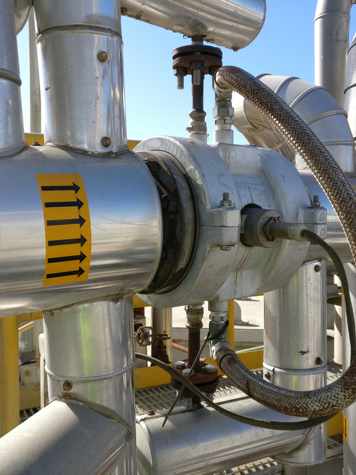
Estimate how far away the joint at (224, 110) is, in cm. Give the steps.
Opposite edges: (212, 109), (234, 109)
Physical size ~ 3.8 cm
Size in pixels = 234 - 212 = 22 px
Focal length ~ 510 px
Distance = focal length * physical size / size in pixels = 510 * 3.8 / 22 = 88.1 cm
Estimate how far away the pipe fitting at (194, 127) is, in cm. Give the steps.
Opposite edges: (185, 128), (206, 128)
Physical size ~ 3.6 cm
Size in pixels = 206 - 185 = 21 px
Distance = focal length * physical size / size in pixels = 510 * 3.6 / 21 = 87.4 cm
